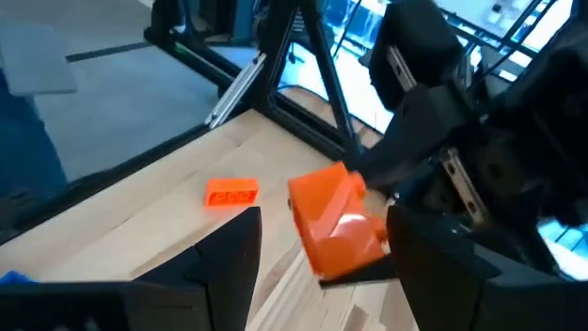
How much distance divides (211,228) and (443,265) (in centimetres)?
32.8

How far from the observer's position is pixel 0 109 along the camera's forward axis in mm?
383

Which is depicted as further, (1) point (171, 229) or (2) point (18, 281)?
(1) point (171, 229)

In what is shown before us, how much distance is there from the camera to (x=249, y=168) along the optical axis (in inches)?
18.20

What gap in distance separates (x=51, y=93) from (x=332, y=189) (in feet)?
1.633

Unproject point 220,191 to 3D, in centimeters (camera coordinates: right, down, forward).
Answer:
(-9.0, 3.2, 37.6)

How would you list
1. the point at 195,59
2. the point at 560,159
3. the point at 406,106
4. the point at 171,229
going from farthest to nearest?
the point at 195,59 > the point at 171,229 > the point at 406,106 > the point at 560,159

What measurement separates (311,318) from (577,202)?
0.273 m

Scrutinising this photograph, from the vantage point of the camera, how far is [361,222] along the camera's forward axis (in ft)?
0.327

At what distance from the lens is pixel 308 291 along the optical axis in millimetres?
350

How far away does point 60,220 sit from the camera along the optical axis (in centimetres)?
31.3

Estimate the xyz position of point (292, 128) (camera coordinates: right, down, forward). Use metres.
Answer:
(-0.003, -0.068, 0.559)

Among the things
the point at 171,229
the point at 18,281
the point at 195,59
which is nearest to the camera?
the point at 18,281

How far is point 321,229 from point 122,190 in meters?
0.340

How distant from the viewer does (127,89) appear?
509 millimetres

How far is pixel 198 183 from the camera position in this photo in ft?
1.339

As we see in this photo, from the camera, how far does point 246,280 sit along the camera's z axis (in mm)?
85

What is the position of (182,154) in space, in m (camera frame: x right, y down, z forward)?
(-0.158, -0.015, 0.436)

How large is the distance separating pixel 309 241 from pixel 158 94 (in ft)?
1.679

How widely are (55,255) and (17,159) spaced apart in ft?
0.438

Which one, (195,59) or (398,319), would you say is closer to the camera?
(398,319)

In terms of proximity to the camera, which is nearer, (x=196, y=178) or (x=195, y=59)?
(x=196, y=178)

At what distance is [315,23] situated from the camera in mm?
446
